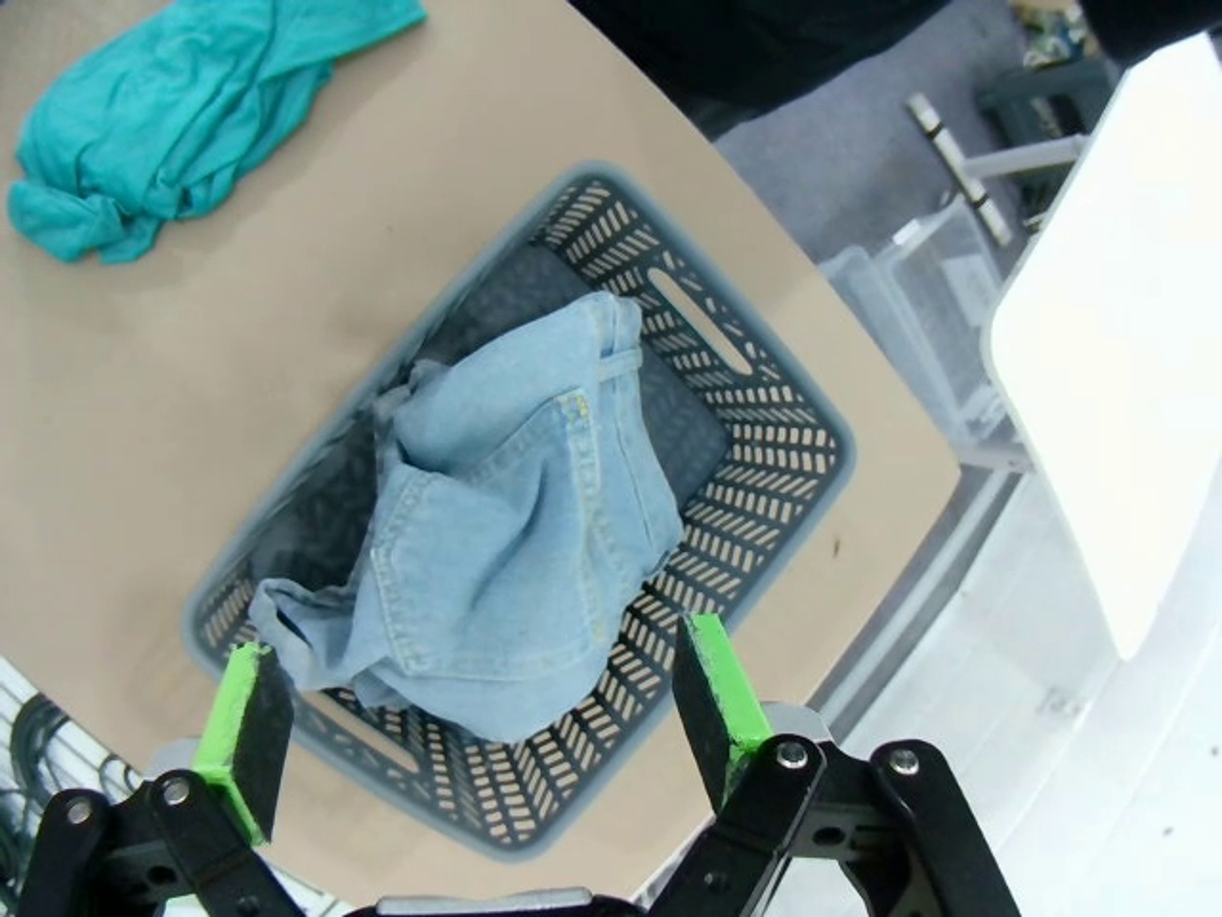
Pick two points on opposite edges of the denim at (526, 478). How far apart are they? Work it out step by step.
True span ≈ 26.1 cm
Edges: (381, 706), (636, 307)
Span in pixels = √((636 − 381)² + (706 − 307)²) = 474 px
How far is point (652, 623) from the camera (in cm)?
39.8
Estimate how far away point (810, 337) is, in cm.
49.3
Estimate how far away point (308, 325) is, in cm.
37.9
